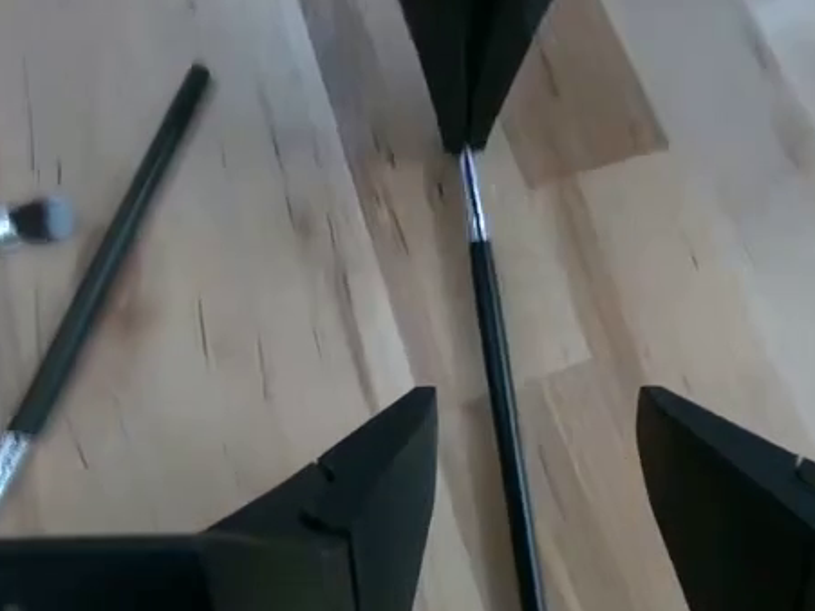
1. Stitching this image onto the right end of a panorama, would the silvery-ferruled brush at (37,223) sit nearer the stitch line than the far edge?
yes
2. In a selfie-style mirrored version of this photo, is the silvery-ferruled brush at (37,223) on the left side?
no
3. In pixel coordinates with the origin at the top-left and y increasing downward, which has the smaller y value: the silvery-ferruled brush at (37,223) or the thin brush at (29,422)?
the silvery-ferruled brush
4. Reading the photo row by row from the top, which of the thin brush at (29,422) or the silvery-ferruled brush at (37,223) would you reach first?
the silvery-ferruled brush
